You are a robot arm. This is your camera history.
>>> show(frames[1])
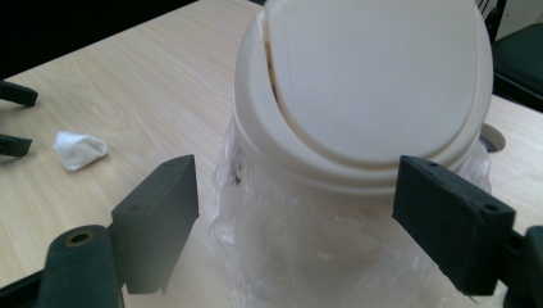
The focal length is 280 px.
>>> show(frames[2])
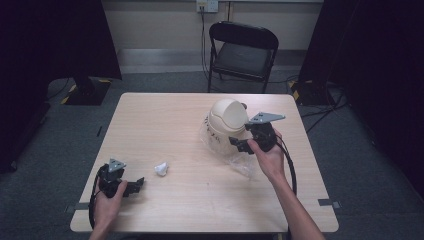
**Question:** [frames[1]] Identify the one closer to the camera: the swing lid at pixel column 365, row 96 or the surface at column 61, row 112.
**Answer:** The swing lid at pixel column 365, row 96.

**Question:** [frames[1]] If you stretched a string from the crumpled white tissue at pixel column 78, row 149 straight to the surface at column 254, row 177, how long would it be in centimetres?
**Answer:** 21.8 cm.

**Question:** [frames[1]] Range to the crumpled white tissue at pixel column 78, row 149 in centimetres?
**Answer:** 28.0 cm.

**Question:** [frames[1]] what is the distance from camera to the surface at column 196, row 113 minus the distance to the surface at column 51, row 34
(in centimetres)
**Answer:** -22.3 cm.

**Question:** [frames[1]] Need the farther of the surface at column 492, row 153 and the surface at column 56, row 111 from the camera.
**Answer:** The surface at column 56, row 111.

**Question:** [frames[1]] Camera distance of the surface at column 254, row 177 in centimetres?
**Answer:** 16.5 cm.

